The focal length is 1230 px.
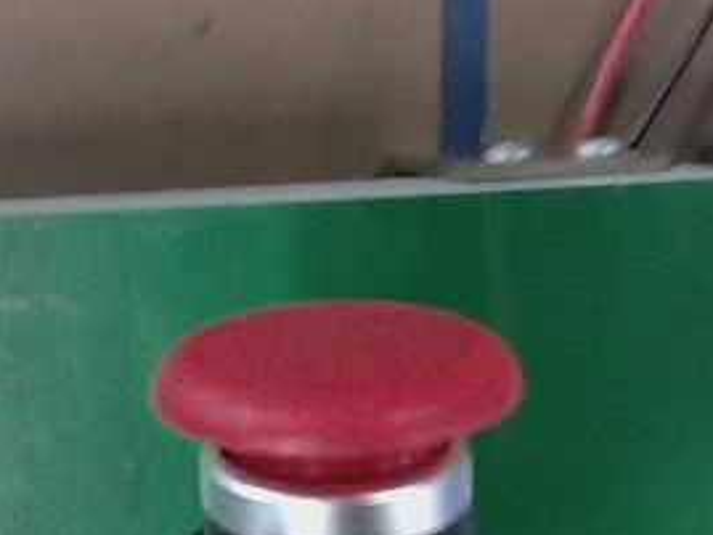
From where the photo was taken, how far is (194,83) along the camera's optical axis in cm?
26.1

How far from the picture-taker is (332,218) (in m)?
0.196

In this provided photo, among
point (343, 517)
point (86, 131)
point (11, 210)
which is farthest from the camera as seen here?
point (86, 131)

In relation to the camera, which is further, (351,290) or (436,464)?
(351,290)

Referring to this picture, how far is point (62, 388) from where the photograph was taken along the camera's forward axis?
0.198 m

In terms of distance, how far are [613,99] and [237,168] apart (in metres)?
0.082

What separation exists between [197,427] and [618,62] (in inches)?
6.38

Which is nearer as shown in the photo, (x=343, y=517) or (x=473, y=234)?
(x=343, y=517)

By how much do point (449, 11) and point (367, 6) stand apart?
0.017m

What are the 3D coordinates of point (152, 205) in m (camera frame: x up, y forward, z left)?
(0.010, 0.194, 0.032)

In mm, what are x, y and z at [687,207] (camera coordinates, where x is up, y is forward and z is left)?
(9, 203, -53)

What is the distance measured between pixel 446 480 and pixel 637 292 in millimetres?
77

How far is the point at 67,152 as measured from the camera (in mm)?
260

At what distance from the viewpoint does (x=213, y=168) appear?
0.264m

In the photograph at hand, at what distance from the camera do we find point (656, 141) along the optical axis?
10.77 inches

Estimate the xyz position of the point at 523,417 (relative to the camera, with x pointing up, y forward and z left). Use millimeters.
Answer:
(-25, 206, -27)

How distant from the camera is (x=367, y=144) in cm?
26.7

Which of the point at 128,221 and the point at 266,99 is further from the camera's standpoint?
the point at 266,99

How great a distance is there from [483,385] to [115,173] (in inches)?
5.53

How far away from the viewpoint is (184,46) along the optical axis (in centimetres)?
26.0

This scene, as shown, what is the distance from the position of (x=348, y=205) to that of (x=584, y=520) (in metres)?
0.067

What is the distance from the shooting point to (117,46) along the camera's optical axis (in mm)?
259

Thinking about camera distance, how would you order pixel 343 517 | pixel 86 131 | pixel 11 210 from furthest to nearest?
pixel 86 131, pixel 11 210, pixel 343 517
